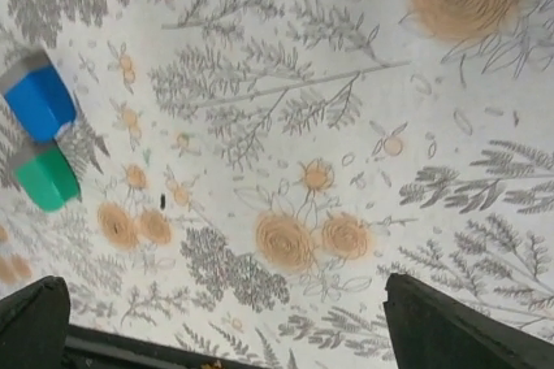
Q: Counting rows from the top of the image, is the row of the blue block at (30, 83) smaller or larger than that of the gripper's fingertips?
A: Smaller
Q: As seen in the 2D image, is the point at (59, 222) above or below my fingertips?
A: Above
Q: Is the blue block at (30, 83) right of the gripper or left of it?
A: Left
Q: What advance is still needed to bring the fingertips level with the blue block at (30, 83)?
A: 224 millimetres
